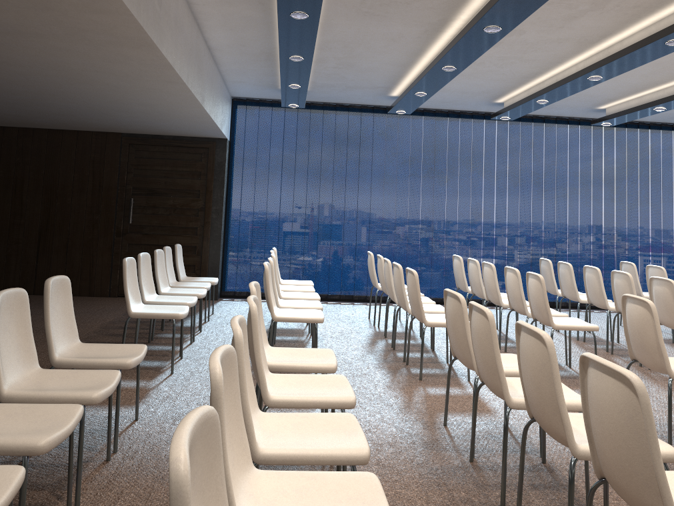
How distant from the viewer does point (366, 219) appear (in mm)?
9356

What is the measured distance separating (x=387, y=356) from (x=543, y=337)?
3.56 metres

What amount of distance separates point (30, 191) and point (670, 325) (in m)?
8.37

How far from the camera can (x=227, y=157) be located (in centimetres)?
898

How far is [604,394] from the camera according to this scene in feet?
6.31

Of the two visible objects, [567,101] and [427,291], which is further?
[427,291]

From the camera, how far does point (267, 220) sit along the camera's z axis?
9202 millimetres

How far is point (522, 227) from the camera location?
31.4 ft

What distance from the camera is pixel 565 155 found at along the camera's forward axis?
959 cm

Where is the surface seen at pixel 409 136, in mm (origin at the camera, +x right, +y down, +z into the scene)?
(1184, -1881, 9341)

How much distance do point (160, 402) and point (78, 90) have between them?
10.7ft

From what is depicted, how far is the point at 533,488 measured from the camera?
3148 millimetres

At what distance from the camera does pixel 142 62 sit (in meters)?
4.42

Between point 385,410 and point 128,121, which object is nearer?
point 385,410

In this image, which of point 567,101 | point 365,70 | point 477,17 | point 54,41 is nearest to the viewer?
point 54,41

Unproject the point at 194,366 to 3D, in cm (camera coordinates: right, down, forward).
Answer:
(-121, 95, 518)

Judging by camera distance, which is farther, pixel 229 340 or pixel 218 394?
pixel 229 340

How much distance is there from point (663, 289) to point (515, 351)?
1589mm

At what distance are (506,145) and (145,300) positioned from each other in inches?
253

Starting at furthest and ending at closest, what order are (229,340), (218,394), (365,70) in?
(365,70), (229,340), (218,394)

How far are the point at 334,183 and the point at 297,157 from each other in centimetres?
72

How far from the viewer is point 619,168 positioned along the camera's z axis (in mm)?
9652

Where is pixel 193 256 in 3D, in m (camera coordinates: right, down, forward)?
(-2.17, 0.04, 8.95)
